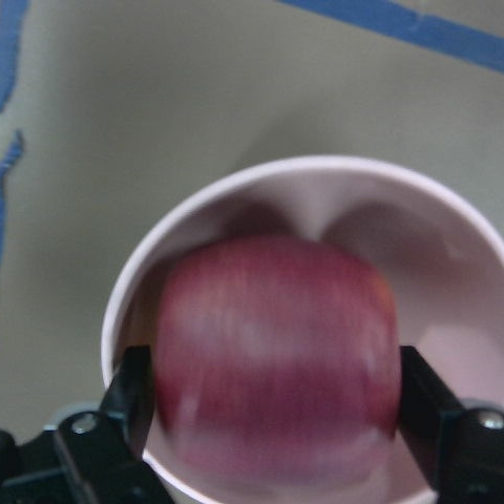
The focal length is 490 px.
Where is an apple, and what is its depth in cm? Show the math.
Position in the image: (278, 362)
Opposite edges: (277, 235), (277, 482)
Apparent size = 482 - 235 = 247 px
Actual size ~ 6.9 cm
Depth = focal length * actual size / apparent size = 490 * 6.9 / 247 = 13.7 cm
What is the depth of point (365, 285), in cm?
13.4
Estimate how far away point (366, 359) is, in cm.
12.5
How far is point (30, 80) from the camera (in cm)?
16.5
